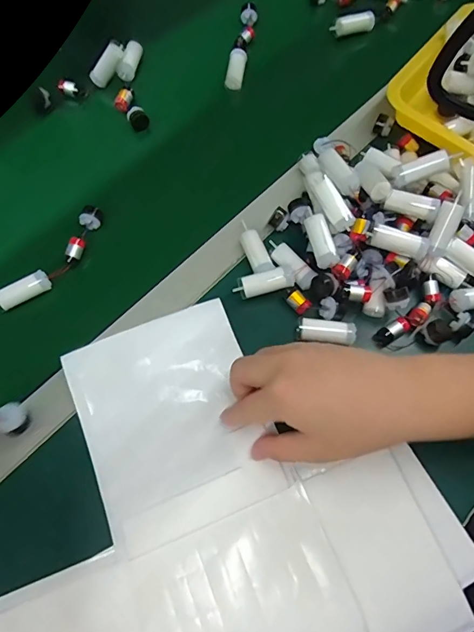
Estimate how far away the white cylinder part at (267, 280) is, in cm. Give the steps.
Endpoints: (232, 291), (293, 275)
Physical size ≈ 5.9 cm
Size in pixels = √((293 − 232)² + (291 − 275)²) = 63 px
Focal length ≈ 430 px
Depth = focal length × physical size / size in pixels = 430 × 5.9 / 63 = 40.3 cm
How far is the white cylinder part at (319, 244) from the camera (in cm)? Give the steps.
Endpoints: (312, 214), (330, 268)
Physical size ≈ 5.2 cm
Size in pixels = √((330 − 312)² + (268 − 214)²) = 57 px
Depth = focal length × physical size / size in pixels = 430 × 5.2 / 57 = 39.2 cm
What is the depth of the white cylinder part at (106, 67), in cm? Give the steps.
Endpoints: (121, 44), (94, 85)
Physical size ≈ 5.9 cm
Size in pixels = √((121 − 94)² + (85 − 44)²) = 49 px
Depth = focal length × physical size / size in pixels = 430 × 5.9 / 49 = 51.8 cm
